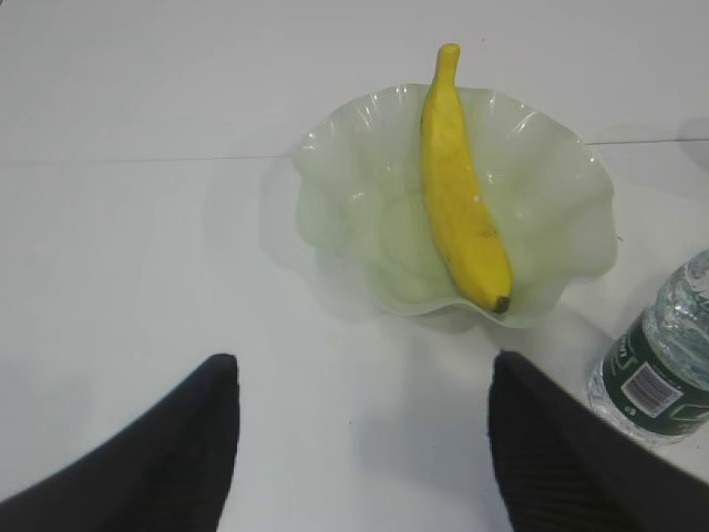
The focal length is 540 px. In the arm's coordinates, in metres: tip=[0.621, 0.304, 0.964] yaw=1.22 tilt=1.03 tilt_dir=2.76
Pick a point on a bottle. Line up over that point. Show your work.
Bottle: pixel (665, 360)
Going straight down, the gripper lands: below the picture
Gap right in the picture: about 0.147 m
Gap up in the picture: about 0.068 m
Picture right, in the arm's axes = (cos(yaw), sin(yaw)) = (cos(1.22), sin(1.22)) = (0.344, 0.939)
Picture up, in the arm's axes = (-sin(yaw), cos(yaw)) = (-0.939, 0.344)
Move = gap right * picture right + gap up * picture up = 0.147 * (0.344, 0.939) + 0.068 * (-0.939, 0.344) = (-0.013, 0.161) m
New position = tip + move = (0.621, 0.304) + (-0.013, 0.161) = (0.608, 0.465) m
Length of the move = sqrt((-0.013)^2 + 0.161^2) = 0.162 m
Lined up to begin with (within 0.02 m)? 0.162 >= 0.02, so no
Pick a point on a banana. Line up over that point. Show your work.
Banana: pixel (459, 200)
Going straight down, the gripper lands: below the picture
Gap right in the picture: about 0.078 m
Gap up in the picture: about 0.214 m
Picture right, in the arm's axes = (cos(yaw), sin(yaw)) = (cos(1.22), sin(1.22)) = (0.344, 0.939)
Picture up, in the arm's axes = (-sin(yaw), cos(yaw)) = (-0.939, 0.344)
Move = gap right * picture right + gap up * picture up = 0.078 * (0.344, 0.939) + 0.214 * (-0.939, 0.344) = (-0.174, 0.147) m
New position = tip + move = (0.621, 0.304) + (-0.174, 0.147) = (0.447, 0.451) m
Length of the move = sqrt((-0.174)^2 + 0.147^2) = 0.228 m
Lined up to begin with (within 0.02 m)? 0.228 >= 0.02, so no
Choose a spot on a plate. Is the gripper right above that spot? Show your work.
Plate: pixel (554, 221)
Going straight down, the gripper lands: below the picture
Gap right in the picture: about 0.148 m
Gap up in the picture: about 0.207 m
Picture right, in the arm's axes = (cos(yaw), sin(yaw)) = (cos(1.22), sin(1.22)) = (0.344, 0.939)
Picture up, in the arm's axes = (-sin(yaw), cos(yaw)) = (-0.939, 0.344)
Move = gap right * picture right + gap up * picture up = 0.148 * (0.344, 0.939) + 0.207 * (-0.939, 0.344) = (-0.143, 0.210) m
New position = tip + move = (0.621, 0.304) + (-0.143, 0.210) = (0.478, 0.514) m
Length of the move = sqrt((-0.143)^2 + 0.210^2) = 0.254 m
Lined up (within 0.02 m)? 0.254 >= 0.02, so no
